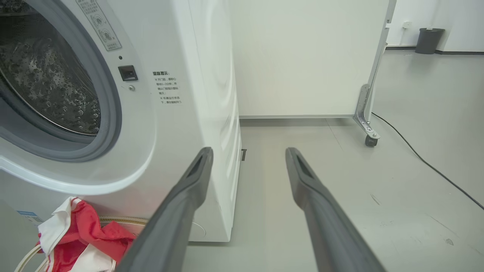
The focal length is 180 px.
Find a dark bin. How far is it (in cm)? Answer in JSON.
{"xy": [429, 37], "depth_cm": 227.4}
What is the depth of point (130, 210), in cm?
41.5
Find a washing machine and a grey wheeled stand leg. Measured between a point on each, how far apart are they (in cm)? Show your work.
Washing machine: pixel (118, 93), depth ≈ 27.7 cm
Grey wheeled stand leg: pixel (372, 137), depth ≈ 78.5 cm
Difference in the image plane ≈ 75.3 cm
Depth difference = 78.5 − 27.7 = 50.8 cm
Straight-line distance = √(difference in the image plane² + depth difference²) = √(75.3² + 50.8²) = 90.8 cm
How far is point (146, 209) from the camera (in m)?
0.412
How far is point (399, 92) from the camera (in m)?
1.294
